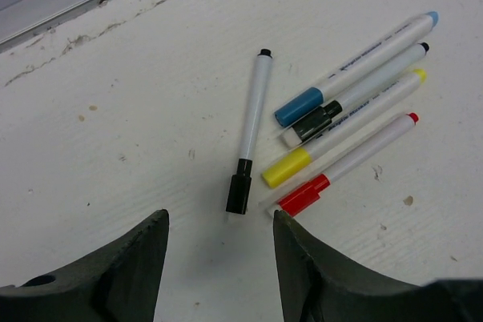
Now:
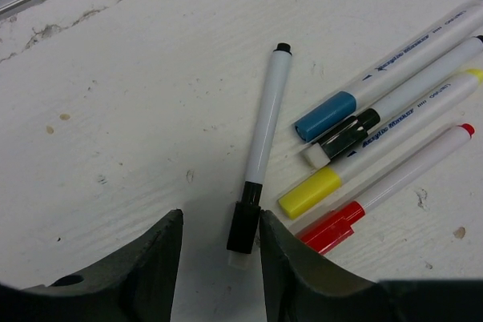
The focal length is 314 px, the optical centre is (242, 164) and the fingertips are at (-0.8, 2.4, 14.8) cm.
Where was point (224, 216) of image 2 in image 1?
[222, 185]
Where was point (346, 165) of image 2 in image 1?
[315, 145]
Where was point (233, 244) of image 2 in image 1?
[231, 207]
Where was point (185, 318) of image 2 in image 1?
[185, 268]
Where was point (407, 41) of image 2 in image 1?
[365, 47]
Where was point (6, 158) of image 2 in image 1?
[47, 140]
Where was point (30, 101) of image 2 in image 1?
[65, 95]
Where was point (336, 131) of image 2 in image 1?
[306, 119]
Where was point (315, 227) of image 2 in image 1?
[290, 193]
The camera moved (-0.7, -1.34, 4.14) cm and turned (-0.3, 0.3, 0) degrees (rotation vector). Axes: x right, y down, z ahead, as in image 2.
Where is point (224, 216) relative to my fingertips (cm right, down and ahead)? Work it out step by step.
In image 1: (222, 185)
Lens distortion: small
With the camera's turn undone = (222, 185) rotated by (0.3, -0.3, 0) degrees = (220, 183)
Disparity in y = 183 - 216 = -33 px
Pixels from centre = 183 - 164 = 19 px
Depth = (focal length * move down - pixels from centre * move ahead) / disparity = (314 * (-1.34) - 19 * 4.14) / (-33) = (-420.76 - 78.66) / (-33) = -499.42 / (-33) = 15.1 cm
Right of the camera = (x - centre x) * depth / focal length = (224 - 242) * 15.1 / 314 = -0.9 cm
Down from the camera = (y - centre y) * depth / focal length = (216 - 164) * 15.1 / 314 = 2.5 cm
Offset = (right, down, depth) - fingertips = (-0.9, 2.5, 15.1) - (-0.8, 2.4, 14.8) = (-0.1, 0.1, 0.3) cm
Between the fingers? yes
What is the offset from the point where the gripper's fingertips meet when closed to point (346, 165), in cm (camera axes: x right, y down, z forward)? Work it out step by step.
In image 1: (315, 145)
Lens distortion: small
With the camera's turn undone = (315, 145) rotated by (0.3, -0.3, 0) degrees = (313, 143)
Disparity in x = 313 - 346 = -33 px
Pixels from centre = 313 - 242 = 71 px
Depth = (focal length * move right - pixels from centre * move ahead) / disparity = (314 * (-0.7) - 71 * 4.14) / (-33) = (-219.8 - 293.94) / (-33) = -513.74 / (-33) = 15.6 cm
Right of the camera = (x - centre x) * depth / focal length = (346 - 242) * 15.6 / 314 = 5.2 cm
Down from the camera = (y - centre y) * depth / focal length = (165 - 164) * 15.6 / 314 = 0.0 cm
Offset = (right, down, depth) - fingertips = (5.2, 0.0, 15.6) - (-0.8, 2.4, 14.8) = (6.0, -2.4, 0.8) cm
Between the fingers? no
